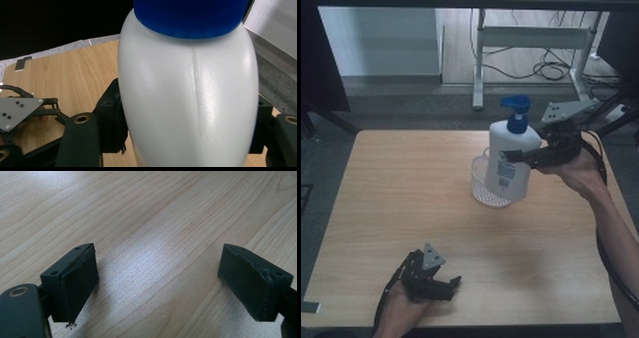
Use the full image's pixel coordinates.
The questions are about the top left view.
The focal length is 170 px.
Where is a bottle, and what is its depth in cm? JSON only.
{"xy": [190, 101], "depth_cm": 5.7}
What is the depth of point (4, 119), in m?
0.24
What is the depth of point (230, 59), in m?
0.06
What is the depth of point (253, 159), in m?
0.33
